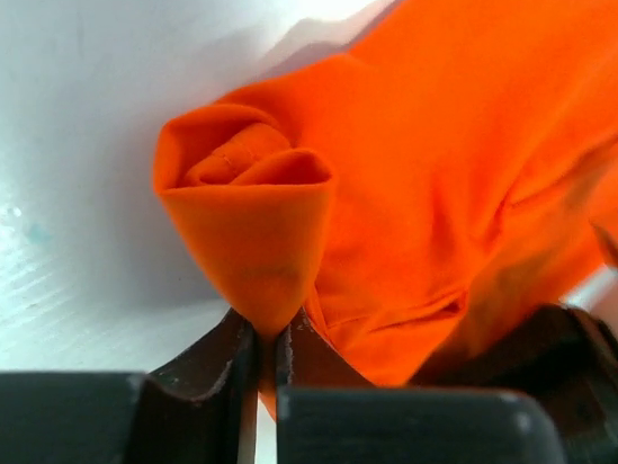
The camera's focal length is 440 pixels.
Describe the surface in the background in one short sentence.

It is a pale, whitish-grey surface with a few faint marks.

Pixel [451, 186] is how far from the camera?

15.6 centimetres

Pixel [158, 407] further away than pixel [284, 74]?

No

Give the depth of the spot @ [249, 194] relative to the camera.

10.7 centimetres

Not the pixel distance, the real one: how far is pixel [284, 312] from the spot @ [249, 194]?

3.3 centimetres

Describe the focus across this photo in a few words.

Slightly soft, with blurry right edge

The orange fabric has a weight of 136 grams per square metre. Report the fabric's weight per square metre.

The fabric weighs 136 grams per square metre.

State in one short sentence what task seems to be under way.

A gripper seems to be grasping or handling a piece of cloth.

